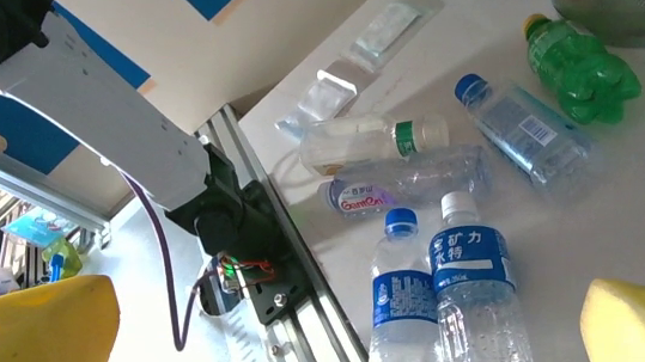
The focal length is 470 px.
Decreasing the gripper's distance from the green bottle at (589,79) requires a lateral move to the right.
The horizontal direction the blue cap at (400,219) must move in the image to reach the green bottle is right.
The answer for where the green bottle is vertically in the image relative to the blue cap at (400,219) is up.
